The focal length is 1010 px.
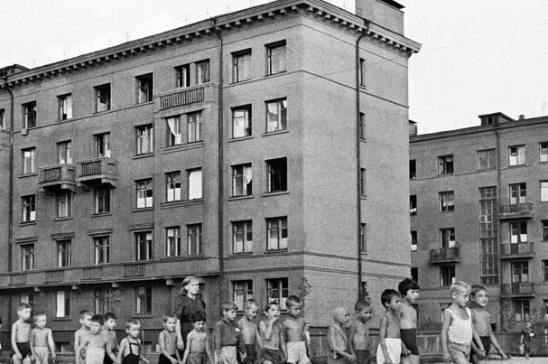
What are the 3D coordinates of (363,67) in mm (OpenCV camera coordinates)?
(4670, -5991, 52799)

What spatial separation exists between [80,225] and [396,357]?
44240 mm

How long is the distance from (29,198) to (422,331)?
81.4ft

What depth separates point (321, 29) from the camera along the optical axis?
49712 mm

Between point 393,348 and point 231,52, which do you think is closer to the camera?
point 393,348

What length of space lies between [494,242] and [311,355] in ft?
106

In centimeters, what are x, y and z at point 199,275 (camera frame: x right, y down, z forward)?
(-373, 469, 5077)

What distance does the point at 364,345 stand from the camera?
16318 mm

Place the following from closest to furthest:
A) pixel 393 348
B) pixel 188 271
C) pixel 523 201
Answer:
1. pixel 393 348
2. pixel 188 271
3. pixel 523 201

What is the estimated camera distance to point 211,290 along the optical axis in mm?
50509

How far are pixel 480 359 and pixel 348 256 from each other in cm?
3526

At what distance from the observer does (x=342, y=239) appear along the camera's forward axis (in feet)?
163

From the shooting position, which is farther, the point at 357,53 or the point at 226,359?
the point at 357,53

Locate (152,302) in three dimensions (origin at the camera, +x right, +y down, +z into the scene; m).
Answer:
(-6.43, 6.34, 53.10)

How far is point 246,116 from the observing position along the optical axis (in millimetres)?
50730

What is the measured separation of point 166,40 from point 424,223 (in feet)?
98.4

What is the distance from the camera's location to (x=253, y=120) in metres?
49.9

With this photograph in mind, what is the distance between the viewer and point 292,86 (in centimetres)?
4857

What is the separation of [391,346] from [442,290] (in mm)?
59226

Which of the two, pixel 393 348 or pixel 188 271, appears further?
pixel 188 271

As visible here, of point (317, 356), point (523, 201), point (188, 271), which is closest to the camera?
point (317, 356)

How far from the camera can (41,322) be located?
19.1 meters

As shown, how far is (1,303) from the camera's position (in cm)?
6138
